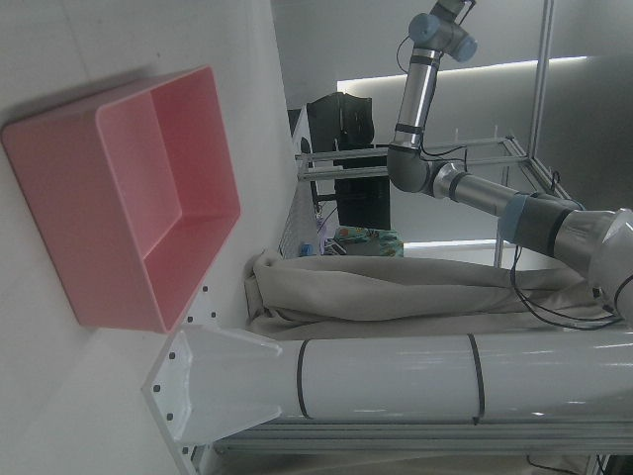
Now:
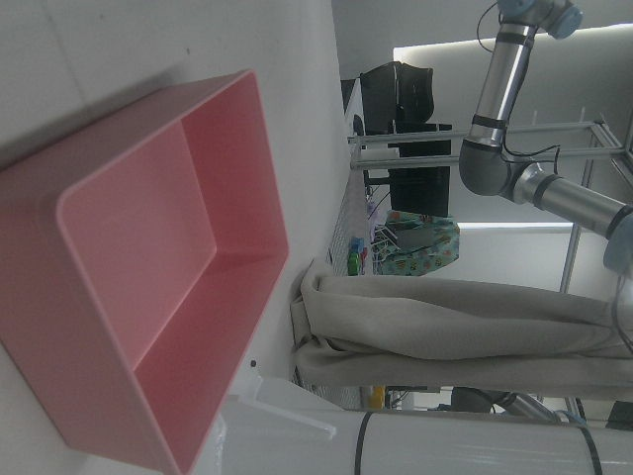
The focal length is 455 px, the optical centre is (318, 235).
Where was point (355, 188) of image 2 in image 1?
[303, 197]
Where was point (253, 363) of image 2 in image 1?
[213, 314]
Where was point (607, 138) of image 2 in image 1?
[516, 149]
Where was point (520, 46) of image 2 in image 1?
[429, 66]
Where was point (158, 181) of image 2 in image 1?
[137, 147]
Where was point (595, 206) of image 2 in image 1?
[495, 194]
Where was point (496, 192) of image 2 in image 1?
[418, 189]
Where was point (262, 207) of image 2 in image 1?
[219, 175]
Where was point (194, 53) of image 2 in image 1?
[162, 57]
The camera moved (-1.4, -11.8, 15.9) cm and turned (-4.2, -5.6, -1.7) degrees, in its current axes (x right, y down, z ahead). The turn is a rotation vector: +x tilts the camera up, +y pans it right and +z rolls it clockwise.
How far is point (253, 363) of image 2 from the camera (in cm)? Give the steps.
Same point in image 1: (213, 314)
Lens distortion: small
Without the rotation = (213, 314) rotated by (4.2, 5.6, 1.7) degrees = (258, 277)
Shift in y = 277 - 363 = -86 px
Pixels from centre = 277 - 235 = 42 px
Depth = (focal length * move down - pixels from centre * move ahead) / shift = (455 * (-11.8) - 42 * 15.9) / (-86) = (-5369 - 667.8) / (-86) = -6036.8 / (-86) = 70.2 cm
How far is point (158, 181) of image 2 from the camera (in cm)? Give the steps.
Same point in image 1: (137, 147)
Lens distortion: small
Without the rotation = (137, 147) rotated by (4.2, 5.6, 1.7) degrees = (187, 111)
Shift in y = 111 - 181 = -70 px
Pixels from centre = 111 - 235 = -124 px
Depth = (focal length * move down - pixels from centre * move ahead) / shift = (455 * (-11.8) - (-124) * 15.9) / (-70) = (-5369 - (-1971.6)) / (-70) = -3397.4 / (-70) = 48.5 cm
